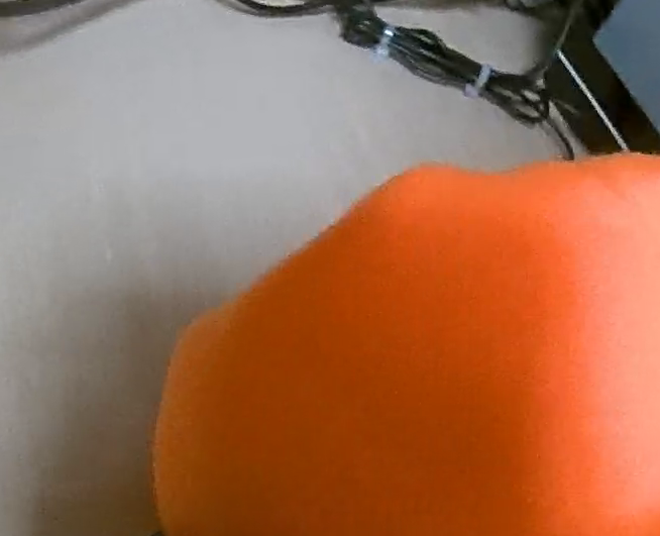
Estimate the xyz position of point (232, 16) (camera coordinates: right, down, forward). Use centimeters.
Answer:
(-4.8, -11.7, 33.8)

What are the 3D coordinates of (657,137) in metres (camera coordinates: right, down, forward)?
(0.160, -0.068, 0.347)

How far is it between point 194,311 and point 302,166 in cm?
8.3

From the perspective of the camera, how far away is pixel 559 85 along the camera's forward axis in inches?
15.10

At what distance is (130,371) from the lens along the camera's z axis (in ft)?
0.71

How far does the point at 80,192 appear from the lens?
252 mm

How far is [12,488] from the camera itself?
0.18 metres

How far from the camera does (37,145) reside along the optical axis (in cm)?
25.7

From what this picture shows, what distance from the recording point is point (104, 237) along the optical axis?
9.58 inches

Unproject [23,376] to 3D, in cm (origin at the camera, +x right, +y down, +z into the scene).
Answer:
(-9.0, 2.9, 20.5)

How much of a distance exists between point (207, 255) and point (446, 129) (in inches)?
5.54

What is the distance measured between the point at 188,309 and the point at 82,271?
0.04m

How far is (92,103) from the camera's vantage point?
0.912 feet

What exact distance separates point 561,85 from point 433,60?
0.258ft

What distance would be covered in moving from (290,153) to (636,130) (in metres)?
0.18

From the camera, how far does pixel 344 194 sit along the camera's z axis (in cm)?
29.3

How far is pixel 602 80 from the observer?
369 millimetres

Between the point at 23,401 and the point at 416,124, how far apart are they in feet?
0.69
